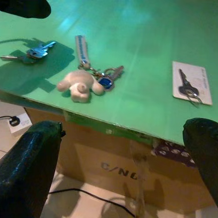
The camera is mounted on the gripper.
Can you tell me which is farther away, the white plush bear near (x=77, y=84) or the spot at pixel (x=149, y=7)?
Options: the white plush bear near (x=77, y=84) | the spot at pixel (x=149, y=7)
the spot at pixel (x=149, y=7)
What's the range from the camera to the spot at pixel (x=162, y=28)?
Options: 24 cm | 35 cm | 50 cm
35 cm
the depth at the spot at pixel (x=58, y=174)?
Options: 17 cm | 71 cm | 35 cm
71 cm
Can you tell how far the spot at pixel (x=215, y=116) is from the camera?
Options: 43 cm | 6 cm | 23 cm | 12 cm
23 cm
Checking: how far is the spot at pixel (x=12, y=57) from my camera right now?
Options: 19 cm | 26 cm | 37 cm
26 cm
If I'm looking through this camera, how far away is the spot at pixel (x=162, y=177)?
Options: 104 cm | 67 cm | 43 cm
43 cm
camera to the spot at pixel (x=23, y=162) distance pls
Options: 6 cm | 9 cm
6 cm
